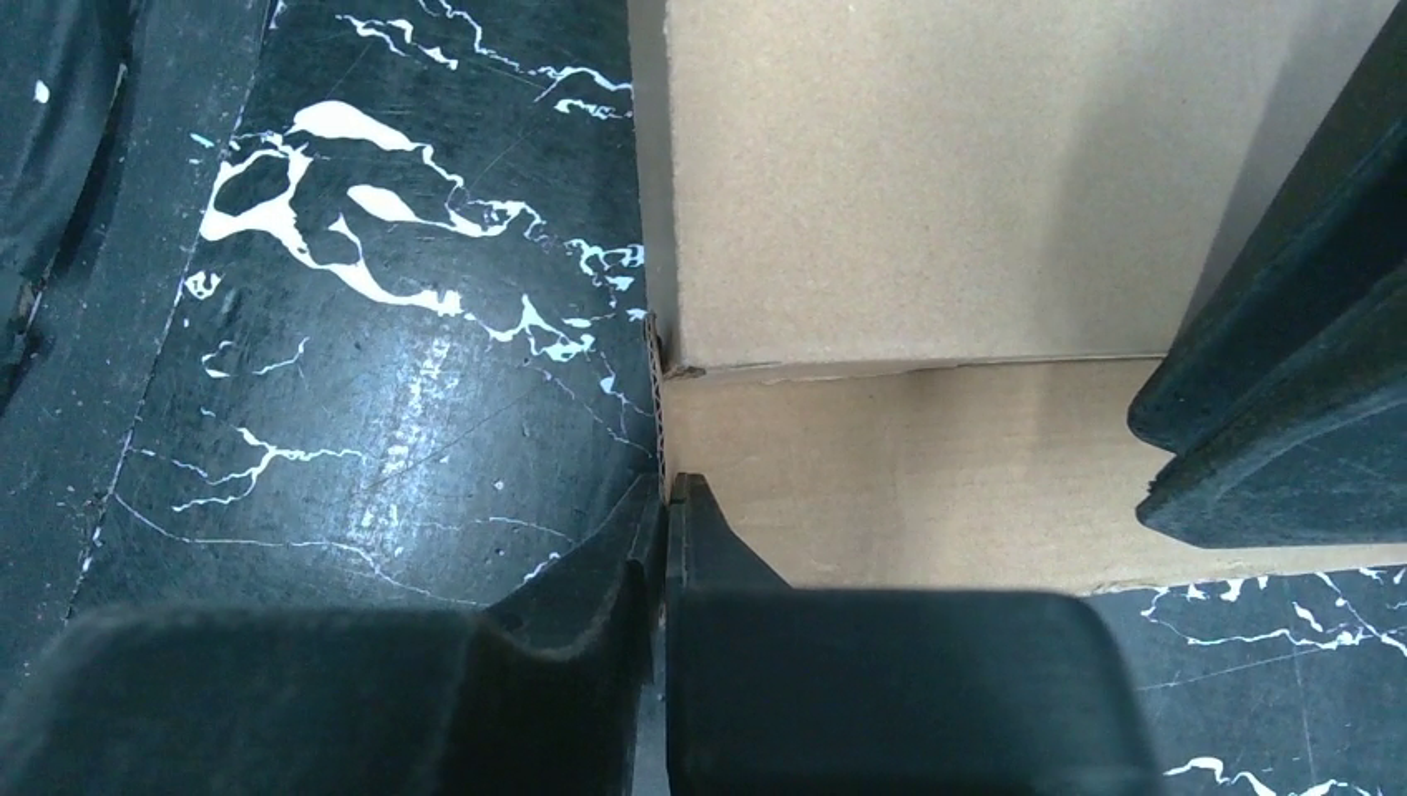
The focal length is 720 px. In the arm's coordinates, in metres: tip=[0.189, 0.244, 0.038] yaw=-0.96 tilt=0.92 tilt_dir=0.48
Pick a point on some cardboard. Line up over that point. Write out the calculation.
Cardboard: at (954, 181)
Where the gripper would land: (655, 483)
Offset right in the picture ~ 0.052 m
Offset up in the picture ~ 0.059 m
Picture right, in the arm's axes = (cos(yaw), sin(yaw)) = (cos(-0.96), sin(-0.96)) = (0.574, -0.819)
Picture up, in the arm's axes = (-sin(yaw), cos(yaw)) = (0.819, 0.574)
Move = offset right * picture right + offset up * picture up = 0.052 * (0.574, -0.819) + 0.059 * (0.819, 0.574) = (0.078, -0.009) m
New position = tip + move = (0.189, 0.244) + (0.078, -0.009) = (0.267, 0.235) m
Distance to move = sqrt(0.078**2 + (-0.009)**2) = 0.079 m
Lined up already (within 0.02 m)? 0.079 >= 0.02, so no
